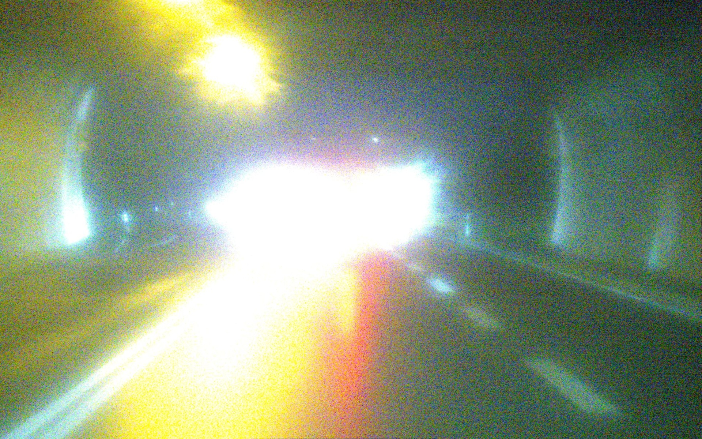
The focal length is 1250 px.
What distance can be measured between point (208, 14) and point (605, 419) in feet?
49.1

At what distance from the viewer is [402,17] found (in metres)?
23.0

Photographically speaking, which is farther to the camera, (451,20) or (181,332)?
(451,20)

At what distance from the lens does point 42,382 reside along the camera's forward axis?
9.21m

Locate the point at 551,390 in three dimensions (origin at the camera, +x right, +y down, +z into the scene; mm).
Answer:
(1699, 1462, 10490)

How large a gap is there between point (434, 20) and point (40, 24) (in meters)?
8.17

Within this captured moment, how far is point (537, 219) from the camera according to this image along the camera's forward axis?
60039 millimetres

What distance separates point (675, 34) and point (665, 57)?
186 cm

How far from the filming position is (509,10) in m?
21.6

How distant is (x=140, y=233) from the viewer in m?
55.2

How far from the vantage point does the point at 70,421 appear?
8685 mm

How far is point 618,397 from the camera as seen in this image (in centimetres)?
973

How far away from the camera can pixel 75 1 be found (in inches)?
871

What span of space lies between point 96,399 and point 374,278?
62.8ft

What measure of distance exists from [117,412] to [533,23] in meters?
15.7

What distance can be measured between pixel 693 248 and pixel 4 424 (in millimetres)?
17260

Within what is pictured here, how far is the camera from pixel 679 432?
838 centimetres

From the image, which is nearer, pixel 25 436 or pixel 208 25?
pixel 25 436

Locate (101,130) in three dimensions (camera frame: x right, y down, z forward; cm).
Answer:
(-701, -238, 3550)

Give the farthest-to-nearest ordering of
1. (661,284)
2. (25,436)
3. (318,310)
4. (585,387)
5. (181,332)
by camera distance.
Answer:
(318,310) → (661,284) → (181,332) → (585,387) → (25,436)

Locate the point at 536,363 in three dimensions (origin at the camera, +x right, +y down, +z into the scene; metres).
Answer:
(1.78, 1.39, 11.84)

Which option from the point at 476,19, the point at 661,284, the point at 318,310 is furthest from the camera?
the point at 318,310

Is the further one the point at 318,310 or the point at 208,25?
the point at 318,310
